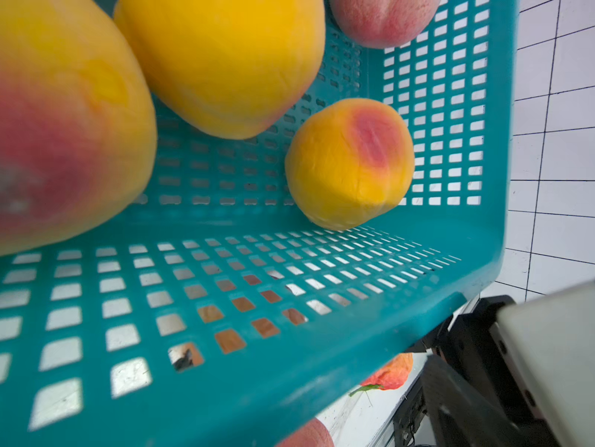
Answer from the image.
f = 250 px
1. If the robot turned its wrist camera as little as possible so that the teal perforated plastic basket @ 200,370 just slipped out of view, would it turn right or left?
right
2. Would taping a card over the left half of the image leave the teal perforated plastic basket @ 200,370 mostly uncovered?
no
